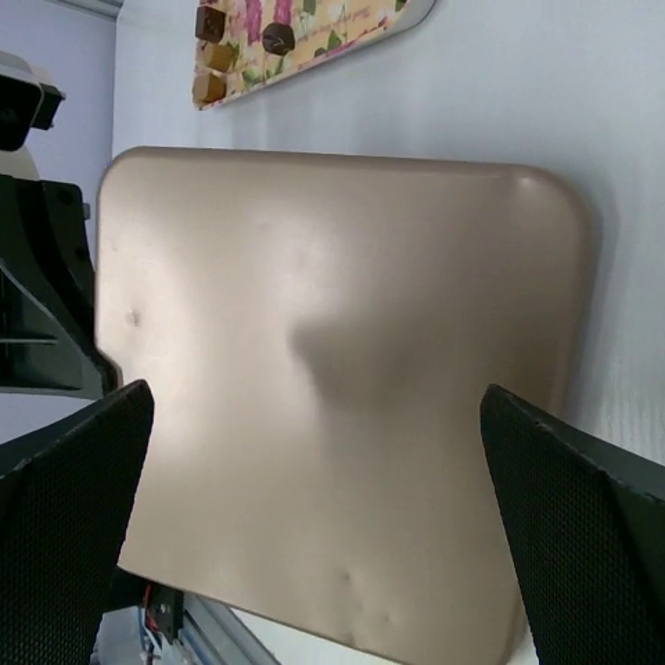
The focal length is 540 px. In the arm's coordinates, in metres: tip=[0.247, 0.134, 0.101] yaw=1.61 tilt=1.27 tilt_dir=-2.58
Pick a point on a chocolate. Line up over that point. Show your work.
Chocolate: at (277, 38)
Going straight down, the gripper lands at: (447, 396)
Gap right in the picture ≈ -0.158 m
Gap up in the picture ≈ 0.219 m
Picture right, in the arm's axes = (cos(yaw), sin(yaw)) = (cos(1.61), sin(1.61)) = (-0.039, 0.999)
Picture up, in the arm's axes = (-sin(yaw), cos(yaw)) = (-0.999, -0.039)
Move = gap right * picture right + gap up * picture up = -0.158 * (-0.039, 0.999) + 0.219 * (-0.999, -0.039) = (-0.213, -0.166) m
Target = tip + move = (0.247, 0.134) + (-0.213, -0.166) = (0.034, -0.032) m
Length of the move = sqrt((-0.213)^2 + (-0.166)^2) = 0.270 m
Already lined up (within 0.02 m)? 0.270 >= 0.02, so no
